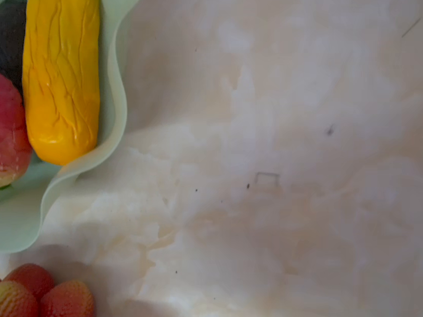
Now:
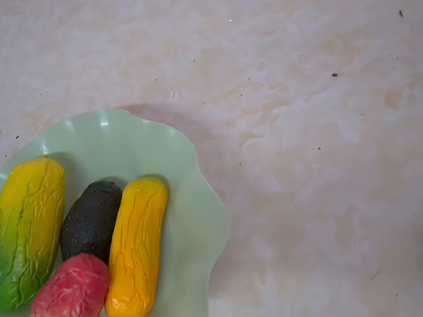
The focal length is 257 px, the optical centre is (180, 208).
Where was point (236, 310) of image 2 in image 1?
[200, 131]
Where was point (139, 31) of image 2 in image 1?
out of view
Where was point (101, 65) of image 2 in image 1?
out of view
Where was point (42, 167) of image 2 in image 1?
out of view
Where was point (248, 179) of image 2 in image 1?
out of view
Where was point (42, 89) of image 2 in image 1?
out of view
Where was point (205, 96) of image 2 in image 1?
out of view
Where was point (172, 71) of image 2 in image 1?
out of view
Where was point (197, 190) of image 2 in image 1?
out of view
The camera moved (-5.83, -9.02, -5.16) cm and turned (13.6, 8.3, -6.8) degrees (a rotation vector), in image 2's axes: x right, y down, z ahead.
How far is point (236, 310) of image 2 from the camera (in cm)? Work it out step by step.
Match in image 1: (200, 131)
Lens distortion: small, but non-square pixels can throw off triangulation
Estimated depth ≈ 22.7 cm
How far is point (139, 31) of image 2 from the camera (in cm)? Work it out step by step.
Match in image 1: out of view, so can't triangulate
Estimated depth ≈ 34.1 cm
